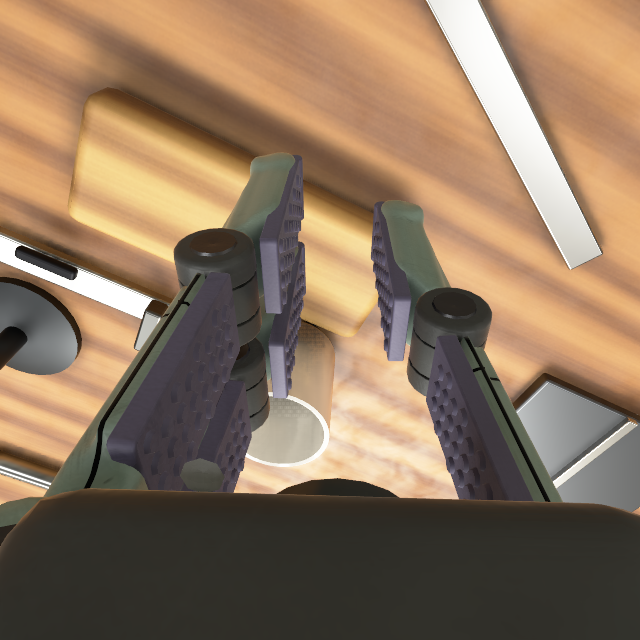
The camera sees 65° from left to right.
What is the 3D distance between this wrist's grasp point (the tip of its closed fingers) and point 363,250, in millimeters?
196

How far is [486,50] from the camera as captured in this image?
0.906 ft

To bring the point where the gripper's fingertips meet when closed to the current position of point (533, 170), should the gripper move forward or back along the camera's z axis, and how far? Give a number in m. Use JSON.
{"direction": "forward", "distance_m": 0.179}

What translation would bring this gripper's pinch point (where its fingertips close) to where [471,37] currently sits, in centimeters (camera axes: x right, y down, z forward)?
(7.9, -14.0, 14.2)

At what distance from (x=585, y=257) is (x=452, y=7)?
0.183 metres

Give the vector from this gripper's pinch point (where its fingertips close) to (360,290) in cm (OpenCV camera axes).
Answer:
(2.3, -0.4, 21.0)

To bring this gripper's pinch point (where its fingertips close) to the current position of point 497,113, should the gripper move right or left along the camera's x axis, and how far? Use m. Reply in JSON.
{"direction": "right", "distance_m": 0.100}

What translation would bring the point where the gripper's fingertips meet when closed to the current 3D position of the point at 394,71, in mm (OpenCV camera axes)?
(39, -131, 162)

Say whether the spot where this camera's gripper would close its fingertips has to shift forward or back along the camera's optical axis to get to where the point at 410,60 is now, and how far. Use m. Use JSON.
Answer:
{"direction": "forward", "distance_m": 0.158}

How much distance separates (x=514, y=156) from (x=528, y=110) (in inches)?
1.06

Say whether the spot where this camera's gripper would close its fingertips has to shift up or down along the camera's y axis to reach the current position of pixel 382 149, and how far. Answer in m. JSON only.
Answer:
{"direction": "up", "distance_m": 0.094}

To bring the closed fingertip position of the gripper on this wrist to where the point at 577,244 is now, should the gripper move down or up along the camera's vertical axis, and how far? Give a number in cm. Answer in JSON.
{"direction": "up", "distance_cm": 3.5}

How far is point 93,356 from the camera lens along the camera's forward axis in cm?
45.0

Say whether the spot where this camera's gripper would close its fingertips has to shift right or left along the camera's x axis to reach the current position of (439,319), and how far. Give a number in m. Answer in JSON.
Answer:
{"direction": "right", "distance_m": 0.018}

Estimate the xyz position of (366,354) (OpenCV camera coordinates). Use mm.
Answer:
(39, 29, 418)

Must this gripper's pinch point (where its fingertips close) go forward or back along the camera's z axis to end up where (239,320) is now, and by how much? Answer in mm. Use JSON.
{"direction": "back", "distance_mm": 37}

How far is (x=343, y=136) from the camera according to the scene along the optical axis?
0.318 meters

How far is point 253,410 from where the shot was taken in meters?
0.111

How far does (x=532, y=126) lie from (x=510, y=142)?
1.4 centimetres

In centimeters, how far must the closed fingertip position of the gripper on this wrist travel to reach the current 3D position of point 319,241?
19.5
